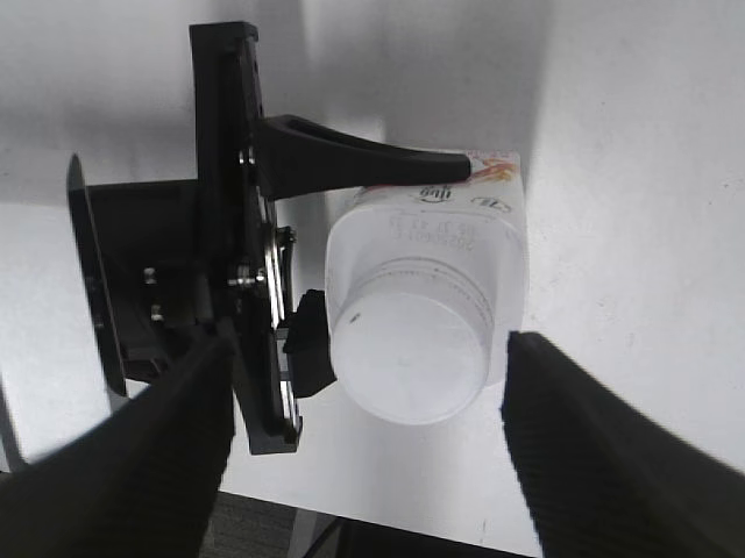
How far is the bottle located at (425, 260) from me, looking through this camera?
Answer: 141 mm
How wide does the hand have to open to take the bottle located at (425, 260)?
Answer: 55 mm
